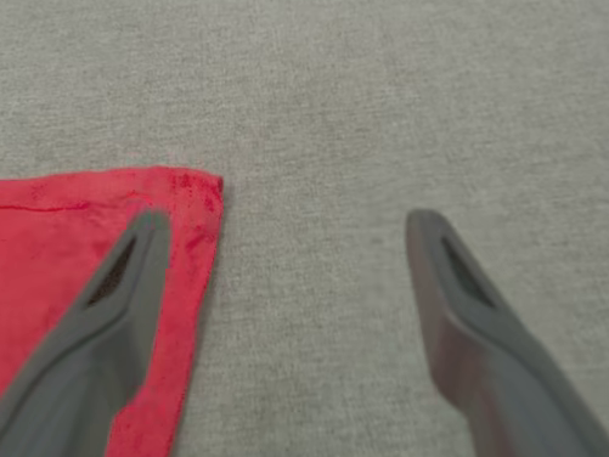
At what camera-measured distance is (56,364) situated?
7.5 centimetres

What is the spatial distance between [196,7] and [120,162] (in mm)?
102

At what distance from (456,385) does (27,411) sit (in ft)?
0.182

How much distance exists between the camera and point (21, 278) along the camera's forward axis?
0.186m

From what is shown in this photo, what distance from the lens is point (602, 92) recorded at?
221 millimetres

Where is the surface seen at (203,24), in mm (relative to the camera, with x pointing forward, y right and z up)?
(265, -46, 94)

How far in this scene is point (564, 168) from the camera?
20.1 centimetres

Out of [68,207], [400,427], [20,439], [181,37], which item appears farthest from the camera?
[181,37]

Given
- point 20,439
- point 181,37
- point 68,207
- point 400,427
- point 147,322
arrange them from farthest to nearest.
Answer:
point 181,37 > point 68,207 > point 400,427 > point 147,322 > point 20,439

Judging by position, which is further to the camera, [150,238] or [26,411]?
[150,238]

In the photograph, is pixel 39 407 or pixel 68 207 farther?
pixel 68 207

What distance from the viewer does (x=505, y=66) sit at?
0.763 feet

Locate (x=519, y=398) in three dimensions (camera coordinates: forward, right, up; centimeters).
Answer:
(7.1, 2.5, -2.0)

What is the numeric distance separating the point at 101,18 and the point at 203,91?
0.086m

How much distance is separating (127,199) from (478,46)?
0.152 meters

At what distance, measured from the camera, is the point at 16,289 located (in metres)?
0.184

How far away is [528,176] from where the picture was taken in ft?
0.656

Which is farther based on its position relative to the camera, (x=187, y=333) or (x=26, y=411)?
(x=187, y=333)

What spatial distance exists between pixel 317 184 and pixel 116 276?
119mm

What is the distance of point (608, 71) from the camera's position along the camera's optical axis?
227 millimetres

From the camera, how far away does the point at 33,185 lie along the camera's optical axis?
20.7 centimetres

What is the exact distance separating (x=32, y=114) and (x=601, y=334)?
0.219 m

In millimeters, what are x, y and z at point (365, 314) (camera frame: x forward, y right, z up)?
(175, 17, -25)
